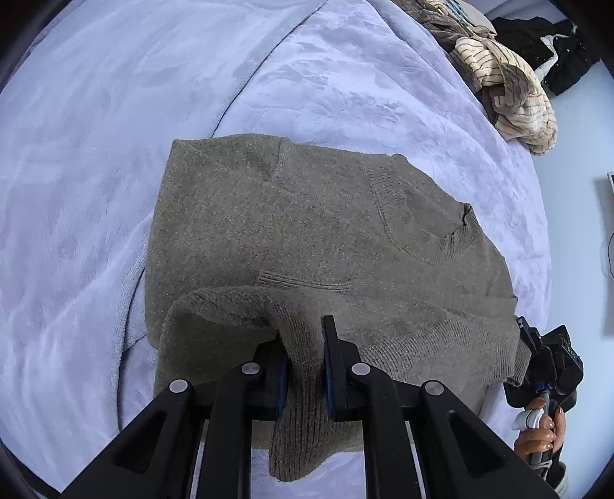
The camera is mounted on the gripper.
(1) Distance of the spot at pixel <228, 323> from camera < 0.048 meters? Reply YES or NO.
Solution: NO
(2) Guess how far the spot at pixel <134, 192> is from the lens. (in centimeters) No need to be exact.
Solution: 15 centimeters
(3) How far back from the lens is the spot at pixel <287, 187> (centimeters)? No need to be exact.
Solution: 18 centimeters
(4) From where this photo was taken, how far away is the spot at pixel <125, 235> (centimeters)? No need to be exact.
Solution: 15 centimeters
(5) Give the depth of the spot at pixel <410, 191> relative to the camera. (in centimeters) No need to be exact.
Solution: 21 centimeters
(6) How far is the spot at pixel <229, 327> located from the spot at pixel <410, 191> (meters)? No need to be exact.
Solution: 0.20 meters
